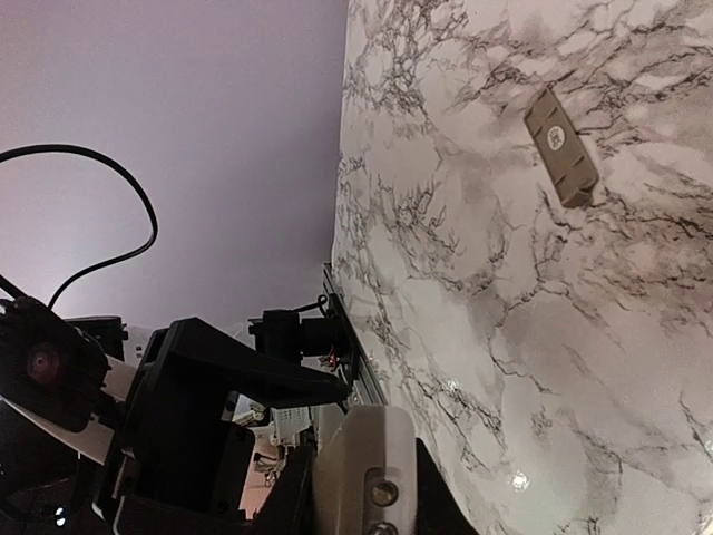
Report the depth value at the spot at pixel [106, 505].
121 millimeters
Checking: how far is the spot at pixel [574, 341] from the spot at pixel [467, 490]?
146 millimeters
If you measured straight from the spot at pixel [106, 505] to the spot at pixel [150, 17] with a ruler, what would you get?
774 millimeters
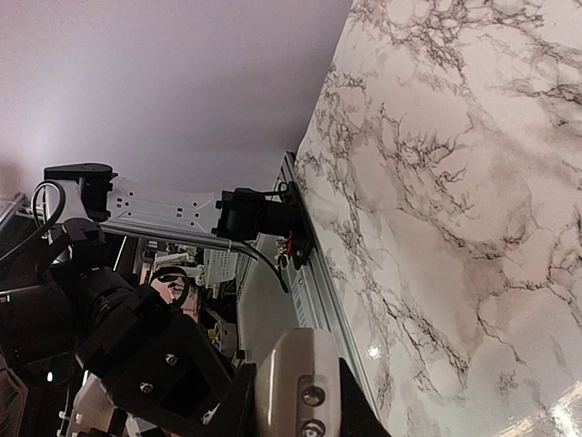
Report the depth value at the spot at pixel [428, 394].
208 millimeters
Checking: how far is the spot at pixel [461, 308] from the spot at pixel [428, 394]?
78 millimeters
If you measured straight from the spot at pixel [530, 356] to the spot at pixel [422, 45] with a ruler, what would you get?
309 millimeters
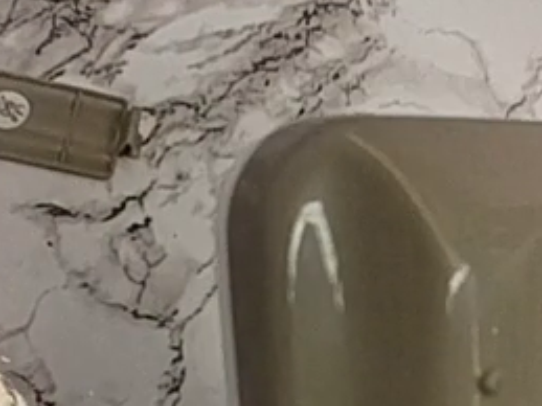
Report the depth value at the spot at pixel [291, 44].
216 millimeters
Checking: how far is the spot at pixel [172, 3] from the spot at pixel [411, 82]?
81 millimeters
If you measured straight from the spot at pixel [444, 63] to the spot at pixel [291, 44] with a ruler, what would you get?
57 millimeters
